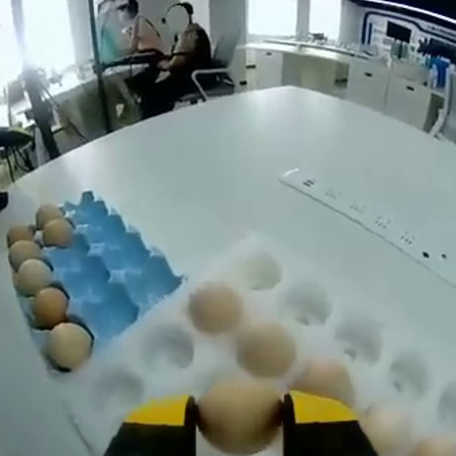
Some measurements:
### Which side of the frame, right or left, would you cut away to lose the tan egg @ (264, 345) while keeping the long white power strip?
Left

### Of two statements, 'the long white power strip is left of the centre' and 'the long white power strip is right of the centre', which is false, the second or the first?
The first

